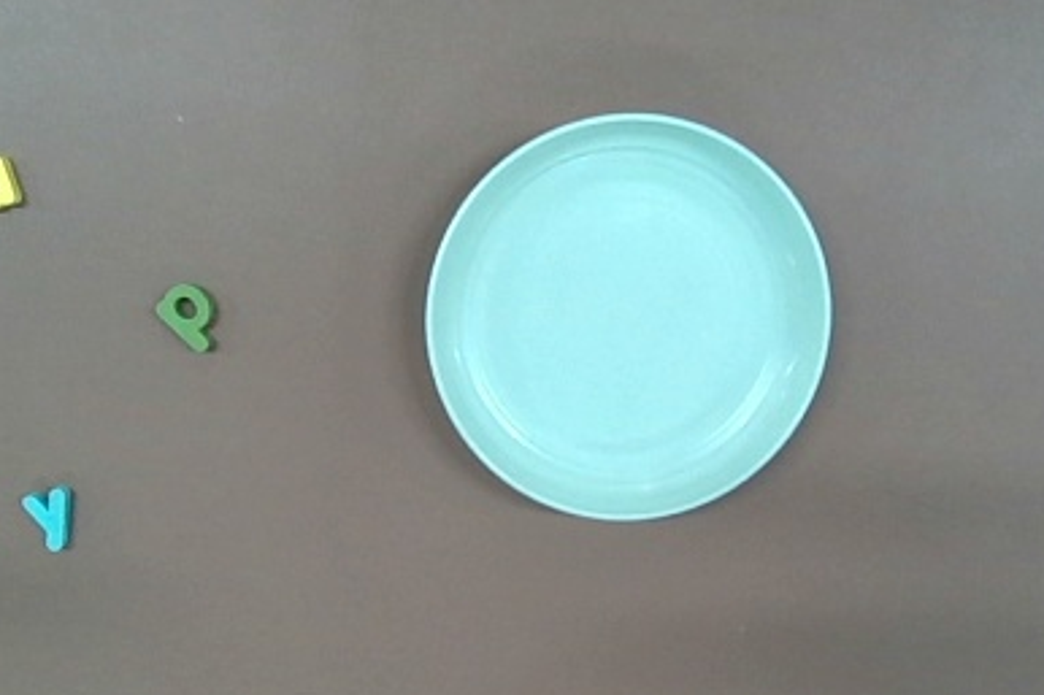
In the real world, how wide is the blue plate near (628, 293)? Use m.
0.20 m or so.
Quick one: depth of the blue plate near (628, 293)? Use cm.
Roughly 53 cm.
